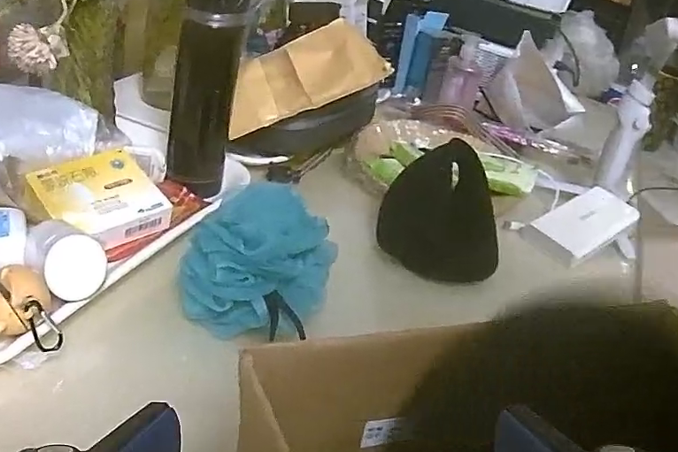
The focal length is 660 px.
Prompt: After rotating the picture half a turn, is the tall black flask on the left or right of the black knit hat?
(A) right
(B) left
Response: A

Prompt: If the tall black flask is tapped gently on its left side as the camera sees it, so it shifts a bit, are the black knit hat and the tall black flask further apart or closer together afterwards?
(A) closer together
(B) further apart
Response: A

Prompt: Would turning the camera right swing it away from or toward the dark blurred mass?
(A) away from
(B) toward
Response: B

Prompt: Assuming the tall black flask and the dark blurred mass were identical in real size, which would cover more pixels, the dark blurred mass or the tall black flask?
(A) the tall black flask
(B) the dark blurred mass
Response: B

